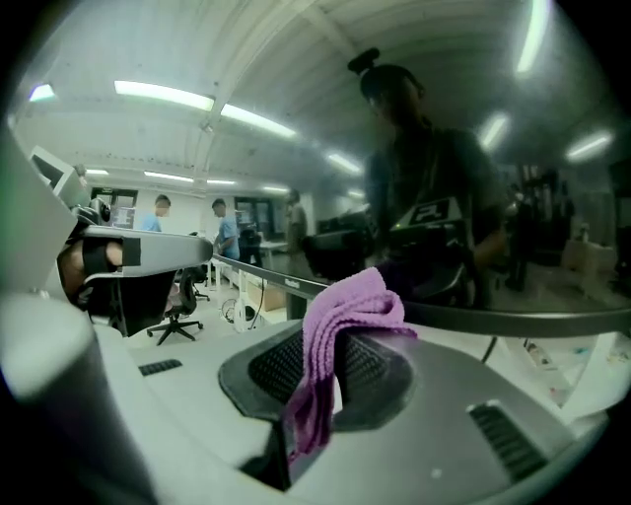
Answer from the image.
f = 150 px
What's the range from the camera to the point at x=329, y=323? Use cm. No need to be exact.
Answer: 8 cm
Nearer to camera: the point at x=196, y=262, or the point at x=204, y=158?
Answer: the point at x=196, y=262
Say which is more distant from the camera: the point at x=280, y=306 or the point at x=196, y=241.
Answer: the point at x=280, y=306
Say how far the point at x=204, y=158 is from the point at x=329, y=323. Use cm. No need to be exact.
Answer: 411 cm
